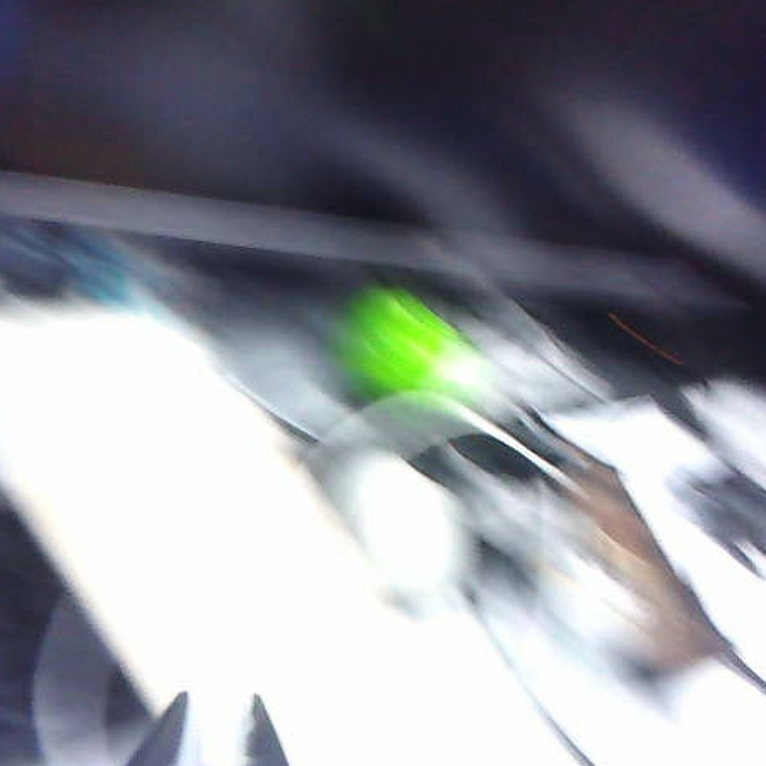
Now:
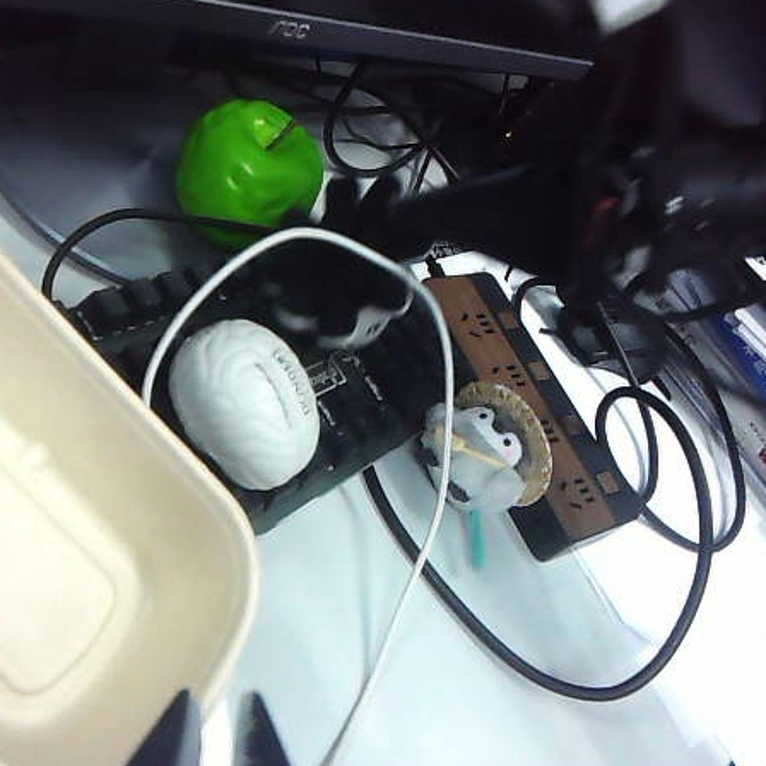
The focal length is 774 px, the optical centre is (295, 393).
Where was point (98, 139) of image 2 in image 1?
[273, 311]
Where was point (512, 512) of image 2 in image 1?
[608, 647]
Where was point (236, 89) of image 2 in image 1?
[382, 276]
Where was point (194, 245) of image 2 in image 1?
[339, 393]
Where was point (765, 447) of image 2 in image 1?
out of view
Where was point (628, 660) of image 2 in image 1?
out of view
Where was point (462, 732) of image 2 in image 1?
out of view
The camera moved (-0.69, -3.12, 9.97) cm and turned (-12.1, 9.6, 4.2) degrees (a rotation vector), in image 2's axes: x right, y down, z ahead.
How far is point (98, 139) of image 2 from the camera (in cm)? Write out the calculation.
Same point in image 1: (273, 311)
Lens distortion: small
With the camera's turn undone = (273, 311) rotated by (12.1, -9.6, -4.2) degrees = (124, 143)
Disparity in x = 124 − 98 = 26 px
Pixels from centre = 124 − 295 = -171 px
Depth = (focal length × move right − pixels from centre × move ahead) ÷ disparity = (774 × (-0.69) − (-171) × 9.97) ÷ 26 = (-534.06 − (-1704.87)) ÷ 26 = 1170.81 ÷ 26 = 45.0 cm
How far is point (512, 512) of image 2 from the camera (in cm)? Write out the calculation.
Same point in image 1: (608, 647)
Lens distortion: small
With the camera's turn undone = (608, 647) rotated by (12.1, -9.6, -4.2) degrees = (466, 450)
Disparity in y = 450 − 512 = -62 px
Pixels from centre = 450 − 393 = 57 px
Depth = (focal length × move down − pixels from centre × move ahead) ÷ disparity = (774 × (-3.12) − 57 × 9.97) ÷ (-62) = (-2414.88 − 568.29) ÷ (-62) = -2983.17 ÷ (-62) = 48.1 cm
